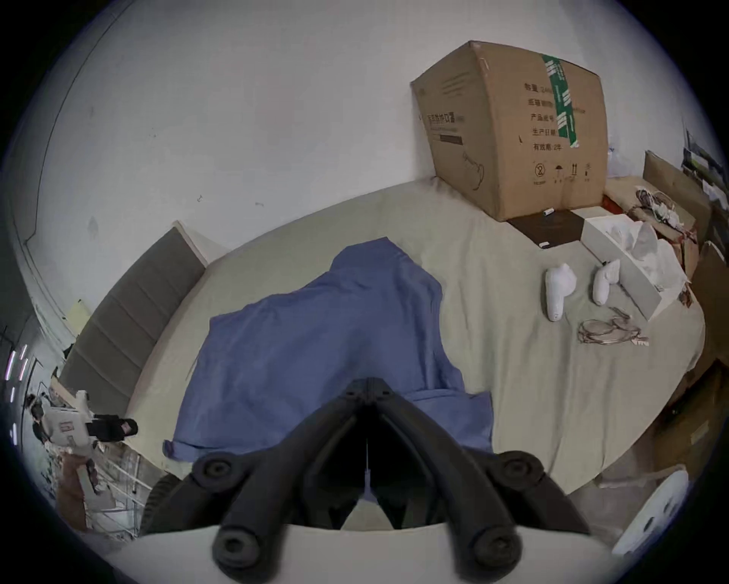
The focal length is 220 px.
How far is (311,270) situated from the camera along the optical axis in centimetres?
61.0

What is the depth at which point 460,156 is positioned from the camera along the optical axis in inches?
23.52

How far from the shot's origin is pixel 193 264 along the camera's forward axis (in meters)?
1.078

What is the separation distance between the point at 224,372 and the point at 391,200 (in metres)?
0.834

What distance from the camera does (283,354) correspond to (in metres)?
0.404

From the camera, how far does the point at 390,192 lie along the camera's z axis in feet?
3.047

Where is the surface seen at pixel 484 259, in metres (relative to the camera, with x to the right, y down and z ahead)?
(0.262, -0.072, 0.422)

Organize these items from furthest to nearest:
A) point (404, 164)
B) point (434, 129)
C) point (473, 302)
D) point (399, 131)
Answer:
point (404, 164)
point (399, 131)
point (434, 129)
point (473, 302)

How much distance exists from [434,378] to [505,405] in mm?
108

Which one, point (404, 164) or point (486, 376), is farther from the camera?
point (404, 164)

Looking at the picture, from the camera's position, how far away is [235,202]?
3.242ft

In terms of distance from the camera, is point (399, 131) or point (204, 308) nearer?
point (204, 308)

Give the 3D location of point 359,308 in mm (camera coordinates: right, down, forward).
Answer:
(-10, 33, 433)

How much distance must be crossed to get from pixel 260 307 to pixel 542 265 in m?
0.699

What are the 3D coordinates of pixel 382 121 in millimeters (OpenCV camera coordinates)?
(82, -788, 795)

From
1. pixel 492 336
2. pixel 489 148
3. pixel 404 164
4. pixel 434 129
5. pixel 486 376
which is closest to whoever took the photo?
pixel 486 376

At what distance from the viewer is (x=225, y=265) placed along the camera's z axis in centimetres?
99.8

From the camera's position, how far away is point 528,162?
0.387 metres

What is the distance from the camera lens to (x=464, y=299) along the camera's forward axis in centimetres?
36.5

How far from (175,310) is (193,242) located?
49.5cm

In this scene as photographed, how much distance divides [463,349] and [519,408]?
4.88 inches

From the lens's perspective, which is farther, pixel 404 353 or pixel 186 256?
pixel 186 256

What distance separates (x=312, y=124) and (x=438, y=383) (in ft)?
3.577
